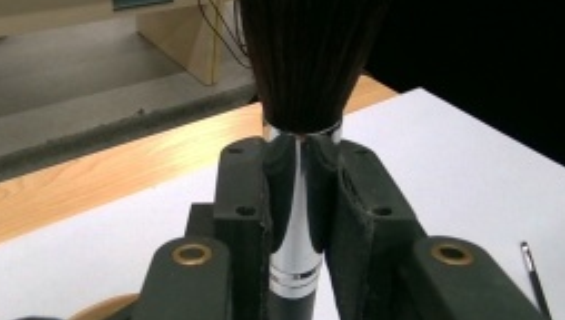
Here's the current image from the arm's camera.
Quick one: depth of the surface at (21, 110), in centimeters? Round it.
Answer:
153 cm
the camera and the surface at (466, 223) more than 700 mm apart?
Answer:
no
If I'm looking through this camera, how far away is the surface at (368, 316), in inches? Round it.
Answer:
3 in
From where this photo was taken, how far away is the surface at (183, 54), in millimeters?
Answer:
1894 mm
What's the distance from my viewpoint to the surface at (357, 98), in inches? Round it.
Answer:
26 in
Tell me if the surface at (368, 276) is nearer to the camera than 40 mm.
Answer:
no
